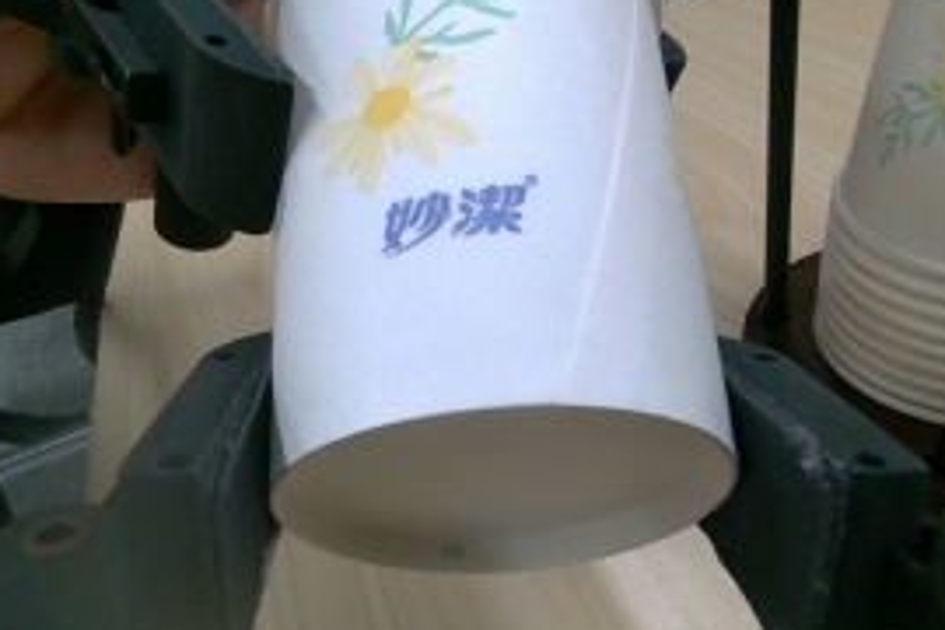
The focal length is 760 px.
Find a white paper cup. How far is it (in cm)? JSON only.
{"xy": [502, 397], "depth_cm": 6.1}
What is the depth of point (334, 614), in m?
0.20
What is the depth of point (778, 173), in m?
0.20
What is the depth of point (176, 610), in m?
0.07
